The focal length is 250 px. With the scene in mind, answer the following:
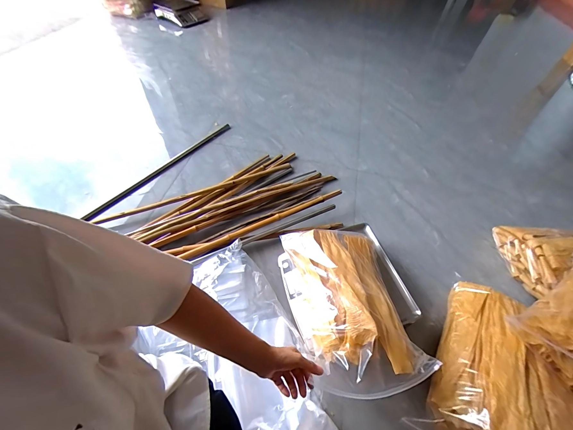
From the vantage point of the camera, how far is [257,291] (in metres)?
0.827

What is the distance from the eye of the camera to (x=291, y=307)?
0.782 metres

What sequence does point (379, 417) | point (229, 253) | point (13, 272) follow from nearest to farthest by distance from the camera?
point (13, 272) < point (379, 417) < point (229, 253)

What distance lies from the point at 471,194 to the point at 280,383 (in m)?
1.094

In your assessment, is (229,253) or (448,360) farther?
(229,253)

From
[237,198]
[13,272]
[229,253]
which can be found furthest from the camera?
[237,198]

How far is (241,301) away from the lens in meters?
0.803

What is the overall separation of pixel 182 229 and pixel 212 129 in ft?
1.969

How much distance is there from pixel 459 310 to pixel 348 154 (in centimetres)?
77.0

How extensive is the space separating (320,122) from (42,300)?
1336 millimetres

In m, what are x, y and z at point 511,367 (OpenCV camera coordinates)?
(0.502, 0.340, 0.567)

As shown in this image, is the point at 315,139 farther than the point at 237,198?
Yes

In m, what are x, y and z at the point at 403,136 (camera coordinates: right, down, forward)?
(0.604, -0.404, 1.307)

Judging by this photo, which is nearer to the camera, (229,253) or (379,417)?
(379,417)

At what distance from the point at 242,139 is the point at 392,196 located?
0.744 metres

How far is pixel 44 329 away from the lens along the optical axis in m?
0.169

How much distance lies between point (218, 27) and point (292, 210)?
166.0 centimetres

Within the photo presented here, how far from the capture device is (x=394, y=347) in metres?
0.559

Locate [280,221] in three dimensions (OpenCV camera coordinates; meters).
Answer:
(-0.021, 0.025, 0.928)

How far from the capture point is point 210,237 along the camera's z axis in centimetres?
90.7

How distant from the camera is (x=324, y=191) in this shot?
108.1 centimetres

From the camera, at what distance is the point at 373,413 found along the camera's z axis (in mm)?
645

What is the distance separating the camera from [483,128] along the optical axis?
138.8 centimetres
